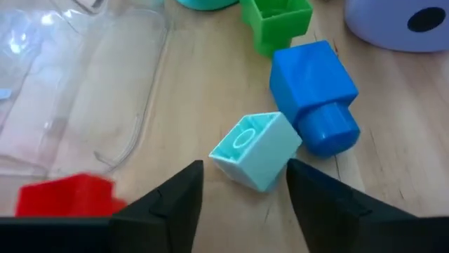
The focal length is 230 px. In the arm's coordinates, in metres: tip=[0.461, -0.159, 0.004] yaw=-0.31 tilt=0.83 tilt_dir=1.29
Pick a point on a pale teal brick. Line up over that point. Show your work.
Pale teal brick: pixel (256, 150)
Going straight down, the gripper lands at: (247, 168)
Error right in the picture ≈ 0.003 m
Error up in the picture ≈ 0.003 m
Picture right, in the arm's axes = (cos(yaw), sin(yaw)) = (cos(-0.31), sin(-0.31)) = (0.952, -0.305)
Picture up, in the arm's axes = (-sin(yaw), cos(yaw)) = (0.305, 0.952)
Move = error right · picture right + error up · picture up = 0.003 · (0.952, -0.305) + 0.003 · (0.305, 0.952) = (0.004, 0.002) m
Goal = tip + move = (0.461, -0.159) + (0.004, 0.002) = (0.465, -0.157) m
Distance to move = √(0.004² + 0.002²) = 0.004 m
Lined up to begin with (within 0.02 m)? 0.004 < 0.02, so yes
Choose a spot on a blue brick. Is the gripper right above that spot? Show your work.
Blue brick: pixel (316, 95)
Going straight down, the gripper lands at: (247, 168)
Error right in the picture ≈ 0.034 m
Error up in the picture ≈ 0.031 m
Picture right, in the arm's axes = (cos(yaw), sin(yaw)) = (cos(-0.31), sin(-0.31)) = (0.952, -0.305)
Picture up, in the arm's axes = (-sin(yaw), cos(yaw)) = (0.305, 0.952)
Move = error right · picture right + error up · picture up = 0.034 · (0.952, -0.305) + 0.031 · (0.305, 0.952) = (0.042, 0.019) m
Goal = tip + move = (0.461, -0.159) + (0.042, 0.019) = (0.503, -0.140) m
Distance to move = √(0.042² + 0.019²) = 0.046 m
Lined up (within 0.02 m)? 0.046 ≥ 0.02, so no
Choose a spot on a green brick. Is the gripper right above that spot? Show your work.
Green brick: pixel (277, 17)
Going straight down, the gripper lands at: (247, 168)
Error right in the picture ≈ 0.020 m
Error up in the picture ≈ 0.079 m
Picture right, in the arm's axes = (cos(yaw), sin(yaw)) = (cos(-0.31), sin(-0.31)) = (0.952, -0.305)
Picture up, in the arm's axes = (-sin(yaw), cos(yaw)) = (0.305, 0.952)
Move = error right · picture right + error up · picture up = 0.020 · (0.952, -0.305) + 0.079 · (0.305, 0.952) = (0.043, 0.069) m
Goal = tip + move = (0.461, -0.159) + (0.043, 0.069) = (0.504, -0.090) m
Distance to move = √(0.043² + 0.069²) = 0.081 m
Lined up (within 0.02 m)? 0.081 ≥ 0.02, so no
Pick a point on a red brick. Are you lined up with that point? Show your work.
Red brick: pixel (66, 197)
Going straight down, the gripper lands at: (247, 168)
Error right in the picture ≈ -0.072 m
Error up in the picture ≈ -0.017 m
Picture right, in the arm's axes = (cos(yaw), sin(yaw)) = (cos(-0.31), sin(-0.31)) = (0.952, -0.305)
Picture up, in the arm's axes = (-sin(yaw), cos(yaw)) = (0.305, 0.952)
Move = error right · picture right + error up · picture up = -0.072 · (0.952, -0.305) + (-0.017) · (0.305, 0.952) = (-0.074, 0.006) m
Goal = tip + move = (0.461, -0.159) + (-0.074, 0.006) = (0.387, -0.153) m
Distance to move = √((-0.074)² + 0.006²) = 0.074 m
Lined up (within 0.02 m)? 0.074 ≥ 0.02, so no
